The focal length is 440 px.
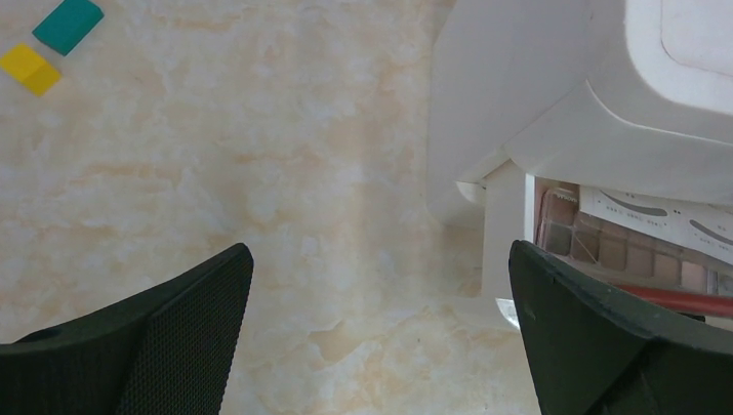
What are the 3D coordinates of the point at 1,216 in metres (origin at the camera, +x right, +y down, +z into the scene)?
(-0.276, 0.007, 0.341)

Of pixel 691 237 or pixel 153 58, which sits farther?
pixel 153 58

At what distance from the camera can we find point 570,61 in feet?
0.598

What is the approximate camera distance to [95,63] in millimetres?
376

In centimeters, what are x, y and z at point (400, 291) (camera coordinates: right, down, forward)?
(2.9, 7.0, 37.4)

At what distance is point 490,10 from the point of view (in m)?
0.281

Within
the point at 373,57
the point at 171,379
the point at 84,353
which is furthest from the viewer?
the point at 373,57

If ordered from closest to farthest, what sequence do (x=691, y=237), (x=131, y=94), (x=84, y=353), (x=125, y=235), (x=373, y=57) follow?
(x=84, y=353), (x=691, y=237), (x=125, y=235), (x=131, y=94), (x=373, y=57)

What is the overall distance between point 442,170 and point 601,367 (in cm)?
27.5

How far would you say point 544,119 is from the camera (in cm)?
20.3

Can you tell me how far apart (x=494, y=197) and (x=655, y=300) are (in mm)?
117

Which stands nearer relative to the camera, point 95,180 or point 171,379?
point 171,379

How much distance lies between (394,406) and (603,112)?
0.906 ft

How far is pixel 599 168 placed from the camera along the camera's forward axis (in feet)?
0.727

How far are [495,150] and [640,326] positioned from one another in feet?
0.613

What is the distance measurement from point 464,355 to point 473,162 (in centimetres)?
17.5

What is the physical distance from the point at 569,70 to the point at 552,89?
1.4 cm

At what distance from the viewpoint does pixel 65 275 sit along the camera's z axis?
33.9 cm

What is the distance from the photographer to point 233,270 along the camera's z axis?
0.428 feet

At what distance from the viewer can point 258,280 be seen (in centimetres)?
35.9

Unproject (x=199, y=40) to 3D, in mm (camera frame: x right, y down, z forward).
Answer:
(-149, -149, 394)

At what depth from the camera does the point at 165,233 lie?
0.356 metres
